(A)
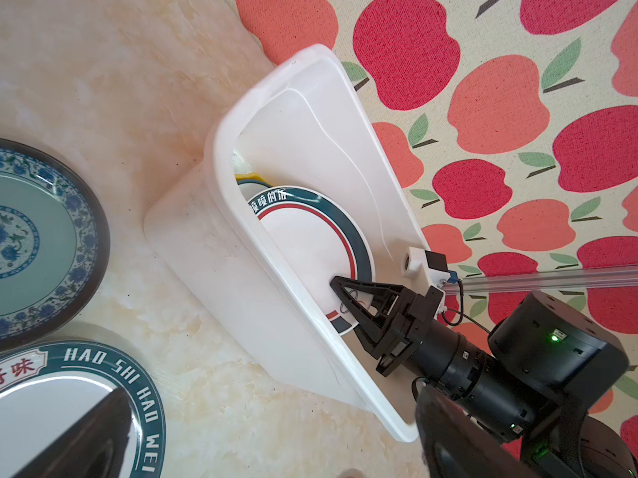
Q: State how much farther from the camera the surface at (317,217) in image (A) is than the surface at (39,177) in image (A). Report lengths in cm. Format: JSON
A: {"result_cm": 18.1}
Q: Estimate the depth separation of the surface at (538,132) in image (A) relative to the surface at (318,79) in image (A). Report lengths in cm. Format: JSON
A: {"result_cm": 27.0}
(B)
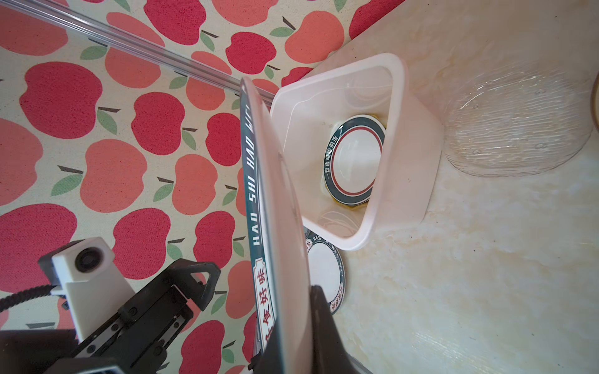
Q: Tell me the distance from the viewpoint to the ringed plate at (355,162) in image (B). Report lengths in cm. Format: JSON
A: {"result_cm": 46.0}
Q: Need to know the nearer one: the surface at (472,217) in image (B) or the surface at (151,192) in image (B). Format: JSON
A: {"result": "surface at (472,217) in image (B)"}
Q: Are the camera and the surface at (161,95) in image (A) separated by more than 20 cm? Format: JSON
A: {"result": true}
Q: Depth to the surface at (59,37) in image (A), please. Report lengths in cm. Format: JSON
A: {"result_cm": 24.7}
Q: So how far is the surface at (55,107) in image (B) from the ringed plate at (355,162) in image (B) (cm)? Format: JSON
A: {"result_cm": 75.1}
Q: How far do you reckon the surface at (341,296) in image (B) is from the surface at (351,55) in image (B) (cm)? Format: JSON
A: {"result_cm": 55.3}
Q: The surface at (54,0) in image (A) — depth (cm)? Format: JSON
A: {"result_cm": 24.7}
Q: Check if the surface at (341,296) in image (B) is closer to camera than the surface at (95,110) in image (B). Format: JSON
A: {"result": true}
